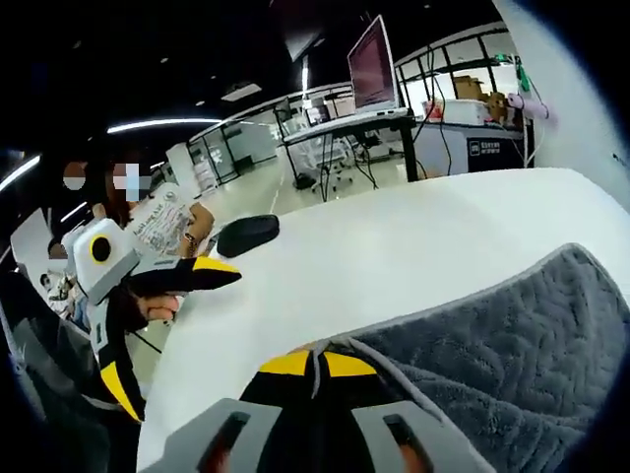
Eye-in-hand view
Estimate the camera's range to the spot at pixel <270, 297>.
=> 7in.
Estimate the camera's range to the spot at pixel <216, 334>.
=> 6in.
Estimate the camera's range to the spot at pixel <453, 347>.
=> 4in.
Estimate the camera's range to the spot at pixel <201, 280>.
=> 7in.
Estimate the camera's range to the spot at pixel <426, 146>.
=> 68in.
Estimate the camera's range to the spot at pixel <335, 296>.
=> 6in.
